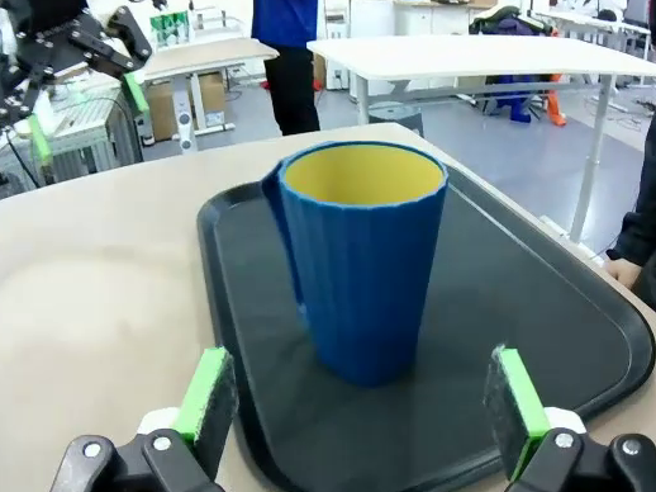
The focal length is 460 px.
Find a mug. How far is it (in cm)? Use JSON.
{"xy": [345, 180], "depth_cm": 26.1}
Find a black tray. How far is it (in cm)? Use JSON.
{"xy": [352, 450], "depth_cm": 21.4}
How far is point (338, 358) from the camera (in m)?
0.249
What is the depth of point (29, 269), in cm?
35.1
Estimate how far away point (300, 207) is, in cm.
20.4
